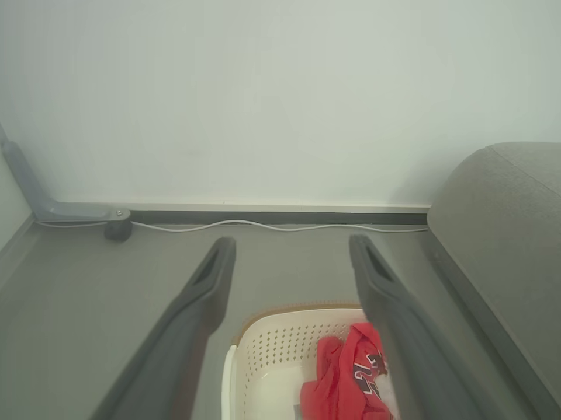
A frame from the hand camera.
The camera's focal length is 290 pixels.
i need the depth for the spot at pixel (447, 305)
625 mm
i need the depth for the spot at pixel (550, 45)
561 mm
i need the depth for the spot at pixel (61, 113)
598 mm
